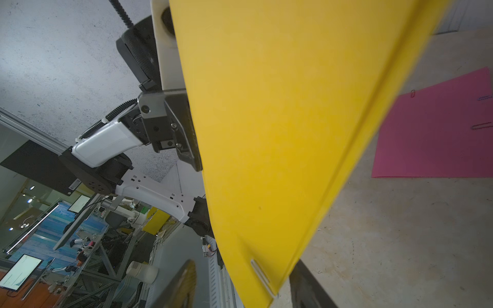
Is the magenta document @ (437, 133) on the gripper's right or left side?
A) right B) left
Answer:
A
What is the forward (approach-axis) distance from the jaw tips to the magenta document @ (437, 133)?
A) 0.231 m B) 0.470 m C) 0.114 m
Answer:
A
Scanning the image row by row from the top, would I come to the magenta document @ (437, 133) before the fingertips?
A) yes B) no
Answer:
A
